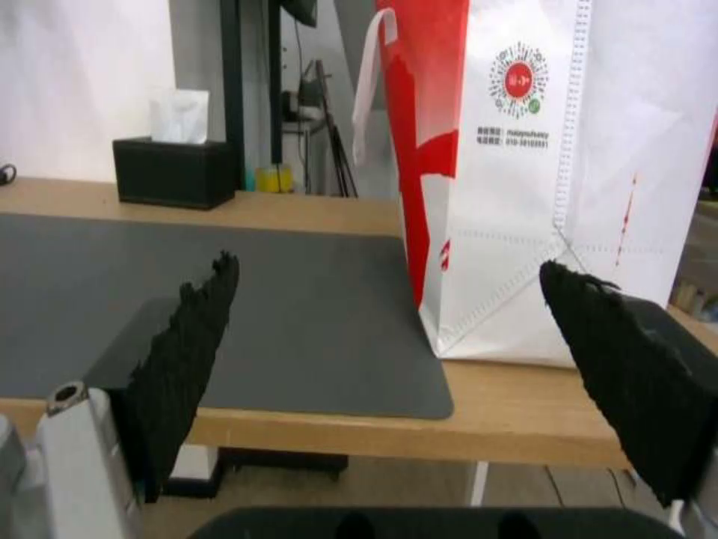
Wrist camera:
Q1. I'm checking: the surface at (639, 413) further than 5.7 cm from the camera? Answer yes or no.
A1. Yes

Q2. Of the two, the surface at (372, 352) and the surface at (284, 272), which is closest to the camera?
A2. The surface at (372, 352)

Q3. is the surface at (301, 168) closer than 300 cm to the camera
Answer yes or no.
A3. Yes

Q4. Which is nearer to us in this shot, the surface at (229, 403) or the surface at (34, 289)?
A4. The surface at (229, 403)

Q5. Compute the depth of the surface at (499, 28) in camera coordinates. Roughly is fine.
A5. 30 cm

Q6. Distance of the surface at (34, 289) relative to the surface at (499, 28)? Roughly is fine.
A6. 55 cm

